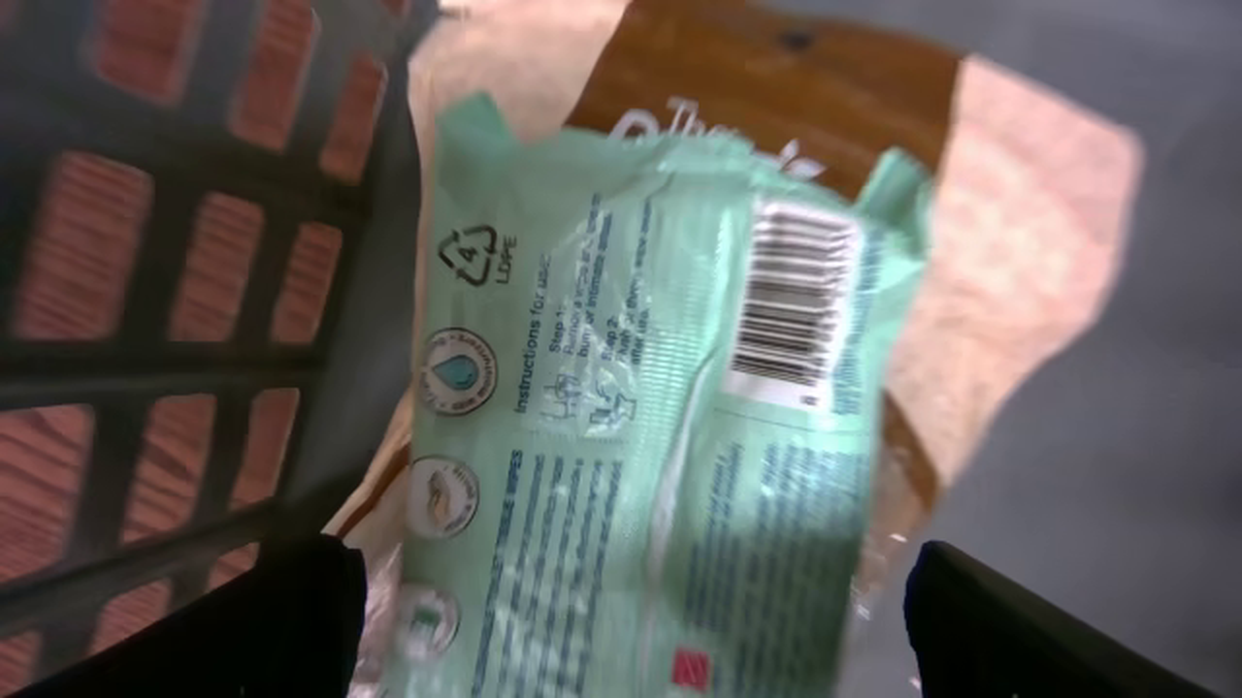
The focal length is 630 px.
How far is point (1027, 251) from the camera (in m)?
0.123
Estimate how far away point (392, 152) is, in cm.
14.2
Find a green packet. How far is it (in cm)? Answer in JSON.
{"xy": [670, 291], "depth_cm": 9.4}
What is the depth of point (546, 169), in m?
0.096
